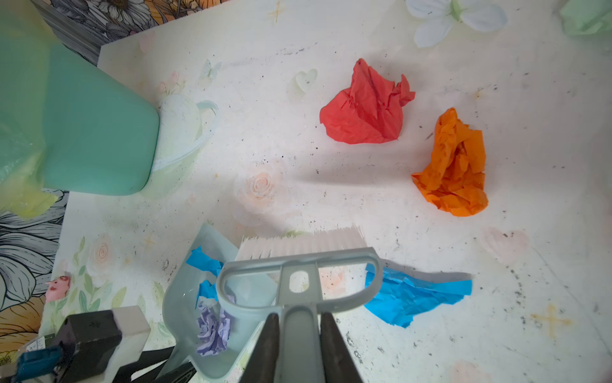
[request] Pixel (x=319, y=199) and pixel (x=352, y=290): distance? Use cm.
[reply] 10.9 centimeters
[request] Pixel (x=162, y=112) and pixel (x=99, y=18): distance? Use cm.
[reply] 30.2 centimeters
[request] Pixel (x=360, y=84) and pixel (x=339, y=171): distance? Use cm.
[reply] 9.4 centimeters
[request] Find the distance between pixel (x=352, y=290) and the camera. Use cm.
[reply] 25.0 centimeters
